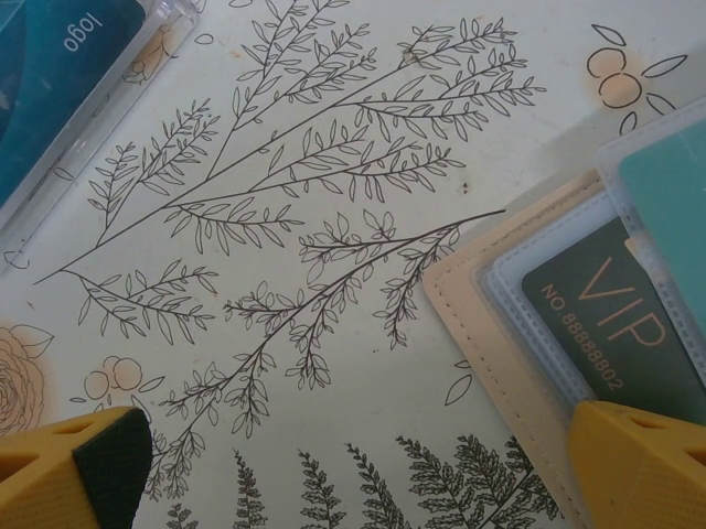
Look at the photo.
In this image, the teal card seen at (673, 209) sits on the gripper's right.
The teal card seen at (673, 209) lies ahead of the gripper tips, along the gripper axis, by 1.6 cm.
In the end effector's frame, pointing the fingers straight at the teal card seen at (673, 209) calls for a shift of 6.5 cm to the right and 4.4 cm up.
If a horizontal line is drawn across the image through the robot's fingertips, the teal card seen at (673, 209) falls above it.
